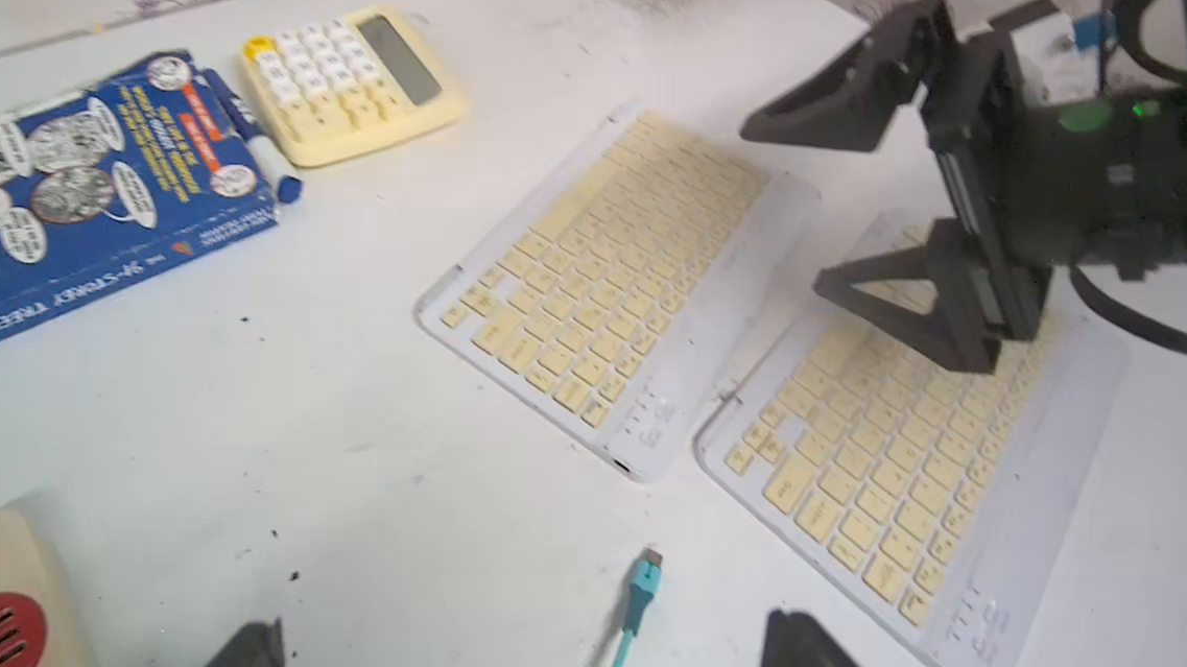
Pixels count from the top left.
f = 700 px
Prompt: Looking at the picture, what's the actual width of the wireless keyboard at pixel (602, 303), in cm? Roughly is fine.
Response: approx. 15 cm

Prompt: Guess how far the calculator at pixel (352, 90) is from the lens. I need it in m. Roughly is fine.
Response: approx. 0.45 m

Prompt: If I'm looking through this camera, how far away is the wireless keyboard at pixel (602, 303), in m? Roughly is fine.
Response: approx. 0.39 m

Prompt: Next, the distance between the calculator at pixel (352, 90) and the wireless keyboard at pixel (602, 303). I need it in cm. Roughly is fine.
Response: approx. 21 cm

